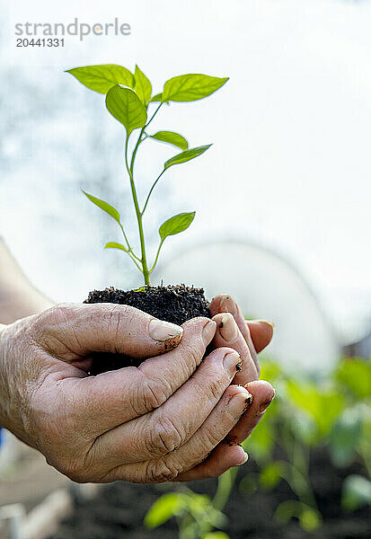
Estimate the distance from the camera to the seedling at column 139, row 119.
In this image, the depth of the seedling at column 139, row 119 is roughly 0.467 meters.
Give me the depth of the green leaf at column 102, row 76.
The image puts the green leaf at column 102, row 76 at a depth of 0.474 meters.
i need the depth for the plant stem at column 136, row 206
The scene depth at the plant stem at column 136, row 206 is 0.469 meters.
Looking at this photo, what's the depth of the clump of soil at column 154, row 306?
From the lens, the clump of soil at column 154, row 306 is about 0.471 meters away.
